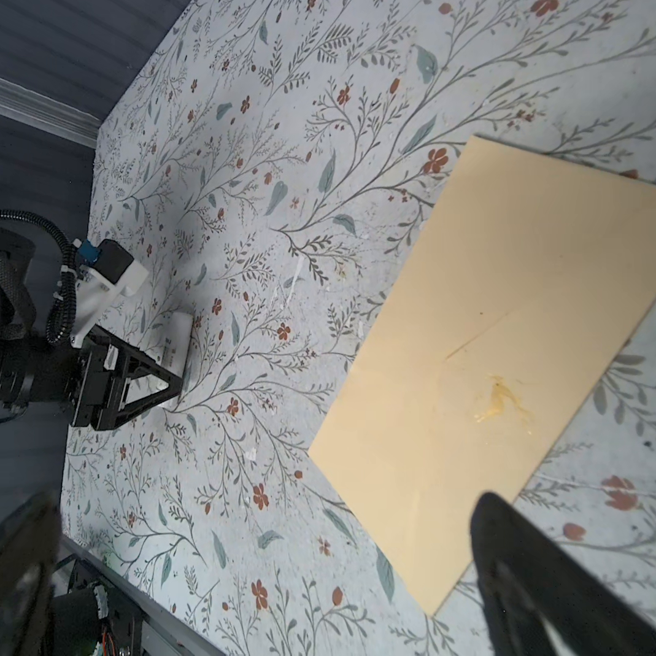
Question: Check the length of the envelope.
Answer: 21.9 centimetres.

